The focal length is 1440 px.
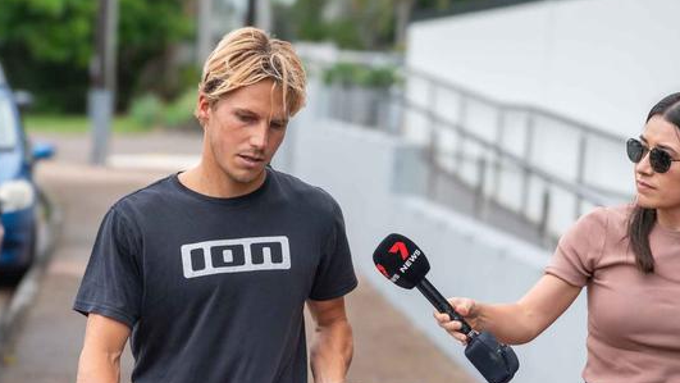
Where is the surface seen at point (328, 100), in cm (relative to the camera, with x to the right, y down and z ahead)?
(-14, -109, 1721)

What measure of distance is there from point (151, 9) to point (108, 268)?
142 feet

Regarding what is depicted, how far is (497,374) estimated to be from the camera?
326 cm

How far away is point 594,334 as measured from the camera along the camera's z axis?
380 cm

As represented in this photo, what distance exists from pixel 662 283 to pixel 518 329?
0.39 m

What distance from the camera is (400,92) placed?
1462 cm

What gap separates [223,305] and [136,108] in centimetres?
3747

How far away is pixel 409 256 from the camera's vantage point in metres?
3.23

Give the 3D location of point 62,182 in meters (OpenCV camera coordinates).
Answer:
(-4.29, -0.14, 22.11)

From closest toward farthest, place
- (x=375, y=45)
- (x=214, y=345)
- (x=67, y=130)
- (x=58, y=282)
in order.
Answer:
(x=214, y=345)
(x=58, y=282)
(x=67, y=130)
(x=375, y=45)

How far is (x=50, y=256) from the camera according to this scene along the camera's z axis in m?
14.1

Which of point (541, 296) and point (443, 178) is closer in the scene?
point (541, 296)

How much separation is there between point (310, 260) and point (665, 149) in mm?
998

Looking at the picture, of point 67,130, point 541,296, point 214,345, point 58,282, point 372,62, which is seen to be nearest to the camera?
point 214,345

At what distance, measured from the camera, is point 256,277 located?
325 centimetres

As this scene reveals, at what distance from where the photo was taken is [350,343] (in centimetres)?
360

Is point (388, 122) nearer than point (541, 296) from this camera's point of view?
No

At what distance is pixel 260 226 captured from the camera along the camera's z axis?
3.27m

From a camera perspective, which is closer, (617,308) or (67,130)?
(617,308)

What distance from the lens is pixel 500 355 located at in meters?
3.26

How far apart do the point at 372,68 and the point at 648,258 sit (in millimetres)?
13758

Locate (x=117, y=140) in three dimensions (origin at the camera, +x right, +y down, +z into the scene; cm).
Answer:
(-524, -120, 3373)

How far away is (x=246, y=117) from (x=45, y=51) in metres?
42.0
